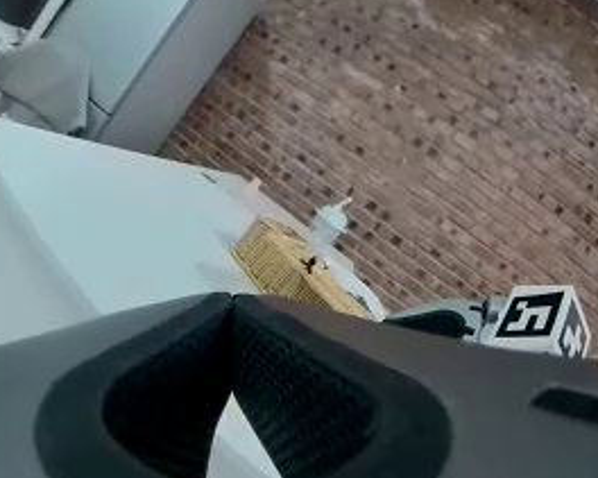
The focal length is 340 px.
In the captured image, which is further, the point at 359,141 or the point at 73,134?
the point at 359,141

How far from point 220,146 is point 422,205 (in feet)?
3.217

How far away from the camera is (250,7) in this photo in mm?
1345

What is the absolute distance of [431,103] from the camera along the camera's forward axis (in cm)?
148.2

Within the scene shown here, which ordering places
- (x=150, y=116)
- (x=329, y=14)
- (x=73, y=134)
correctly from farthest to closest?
(x=329, y=14)
(x=150, y=116)
(x=73, y=134)

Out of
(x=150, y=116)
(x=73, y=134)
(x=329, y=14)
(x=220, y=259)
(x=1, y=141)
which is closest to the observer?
(x=1, y=141)

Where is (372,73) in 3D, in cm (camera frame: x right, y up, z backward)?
(37.2, 74.7, -148.6)

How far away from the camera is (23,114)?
97.6 centimetres

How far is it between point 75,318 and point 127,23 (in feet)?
3.793

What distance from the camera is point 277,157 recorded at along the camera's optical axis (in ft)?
5.194

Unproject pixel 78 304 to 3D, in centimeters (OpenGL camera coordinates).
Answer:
(-19.9, -7.3, -28.9)

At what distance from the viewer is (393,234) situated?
62.34 inches

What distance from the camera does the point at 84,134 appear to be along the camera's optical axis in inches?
41.60

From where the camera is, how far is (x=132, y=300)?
332 mm

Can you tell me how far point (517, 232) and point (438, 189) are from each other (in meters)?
0.425

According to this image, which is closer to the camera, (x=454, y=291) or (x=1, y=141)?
(x=1, y=141)

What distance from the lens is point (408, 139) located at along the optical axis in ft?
4.978

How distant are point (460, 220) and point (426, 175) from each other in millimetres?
253

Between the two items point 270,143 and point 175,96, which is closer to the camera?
point 175,96

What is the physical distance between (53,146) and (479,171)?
1.619 meters

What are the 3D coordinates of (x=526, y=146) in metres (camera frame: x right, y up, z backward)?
(1.070, 0.358, -1.471)

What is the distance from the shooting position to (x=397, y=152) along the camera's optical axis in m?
1.530

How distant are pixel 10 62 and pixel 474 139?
6.375 feet
